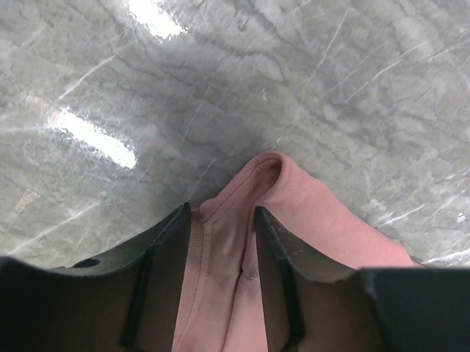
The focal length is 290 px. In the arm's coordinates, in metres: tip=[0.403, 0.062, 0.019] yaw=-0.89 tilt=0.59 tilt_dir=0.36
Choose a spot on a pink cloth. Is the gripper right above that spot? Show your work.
Pink cloth: pixel (221, 318)
Spot straight below the gripper: (221, 208)
Offset right in the image ≈ -0.001 m
Offset up in the image ≈ -0.071 m
Image right, in the arm's axes = (cos(yaw), sin(yaw)) = (cos(-0.89), sin(-0.89)) = (0.629, -0.777)
Image up, in the arm's axes = (-sin(yaw), cos(yaw)) = (0.777, 0.629)
Move = offset right · image right + offset up · image up = -0.001 · (0.629, -0.777) + (-0.071) · (0.777, 0.629) = (-0.056, -0.044) m
New position = tip + move = (0.403, 0.062) + (-0.056, -0.044) = (0.347, 0.018) m
Distance to move = √((-0.056)² + (-0.044)²) = 0.071 m
Lined up (within 0.02 m)? 0.071 ≥ 0.02, so no
